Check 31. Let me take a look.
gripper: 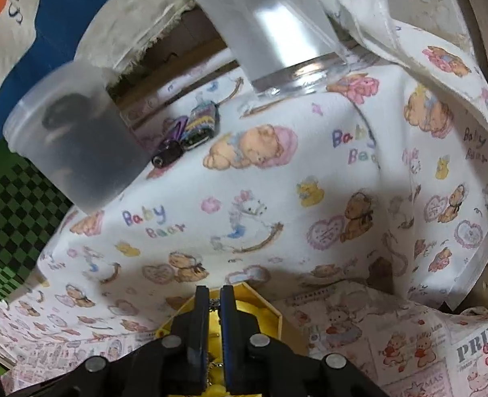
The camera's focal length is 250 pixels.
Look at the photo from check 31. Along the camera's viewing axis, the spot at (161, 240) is 15.3 cm out.
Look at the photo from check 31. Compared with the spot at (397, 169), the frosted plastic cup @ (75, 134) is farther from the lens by 2.2 cm.
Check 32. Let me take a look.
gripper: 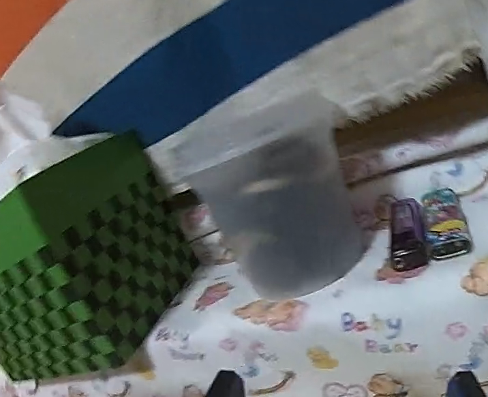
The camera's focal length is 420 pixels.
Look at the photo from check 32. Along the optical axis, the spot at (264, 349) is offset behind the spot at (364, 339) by 3.3 cm.
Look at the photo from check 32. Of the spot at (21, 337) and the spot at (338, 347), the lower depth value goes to the spot at (338, 347).
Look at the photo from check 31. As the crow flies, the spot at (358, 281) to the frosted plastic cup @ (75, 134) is 24.6 cm.
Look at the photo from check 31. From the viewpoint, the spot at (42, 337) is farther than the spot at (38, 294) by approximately 6.9 cm.
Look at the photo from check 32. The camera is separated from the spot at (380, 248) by 23.7 cm.
